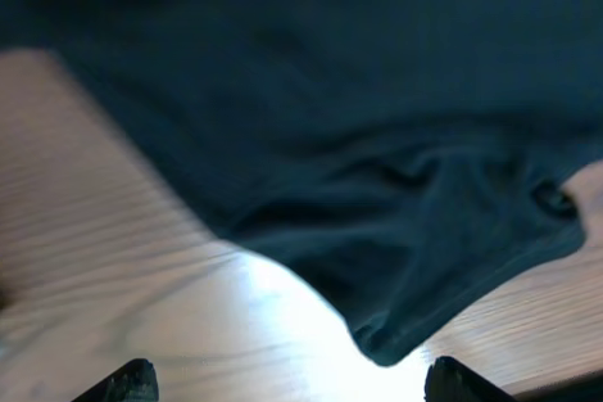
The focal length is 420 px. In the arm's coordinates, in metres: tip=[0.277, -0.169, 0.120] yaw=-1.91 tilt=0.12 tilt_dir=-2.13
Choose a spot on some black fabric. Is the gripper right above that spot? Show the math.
Black fabric: at (368, 130)
Where the gripper would land: (261, 179)
Offset right in the picture ≈ 0.053 m
Offset up in the picture ≈ 0.024 m
Picture right, in the arm's axes = (cos(yaw), sin(yaw)) = (cos(-1.91), sin(-1.91)) = (-0.333, -0.943)
Picture up, in the arm's axes = (-sin(yaw), cos(yaw)) = (0.943, -0.333)
Move = offset right × picture right + offset up × picture up = 0.053 × (-0.333, -0.943) + 0.024 × (0.943, -0.333) = (0.005, -0.058) m
Goal = tip + move = (0.277, -0.169) + (0.005, -0.058) = (0.282, -0.227) m
Distance to move = √(0.005² + (-0.058)²) = 0.058 m
Lined up (within 0.02 m)? 0.058 ≥ 0.02, so no
